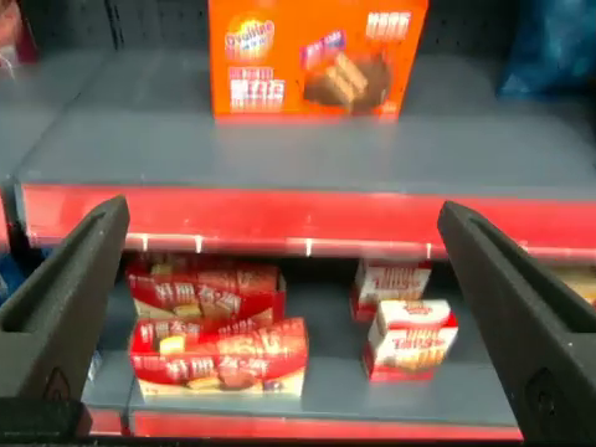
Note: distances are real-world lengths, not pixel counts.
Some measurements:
Operator: Compute the norm of the vector from point (x=147, y=304) to point (x=510, y=375).
Robot: The distance of point (x=147, y=304) from point (x=510, y=375) is about 48.6 centimetres.
Operator: Compute the norm of the vector from point (x=595, y=77) to point (x=62, y=148).
Robot: The distance of point (x=595, y=77) from point (x=62, y=148) is about 56.1 centimetres.
Operator: Compute the norm of the vector from point (x=55, y=98) to point (x=272, y=347).
Robot: The distance of point (x=55, y=98) from point (x=272, y=347) is about 35.6 centimetres.
Operator: So how far away from us is point (x=62, y=148) in this picture?
Robot: Seen from the camera, point (x=62, y=148) lies at a depth of 33.0 centimetres.
Operator: What distance separates point (x=250, y=284) from the camera?
Robot: Point (x=250, y=284) appears at a camera distance of 49.9 centimetres.
Operator: Is point (x=55, y=98) nearer the camera than point (x=510, y=375), or is it the reverse?
Robot: Measured from the camera, the closer of point (x=55, y=98) and point (x=510, y=375) is point (x=510, y=375).
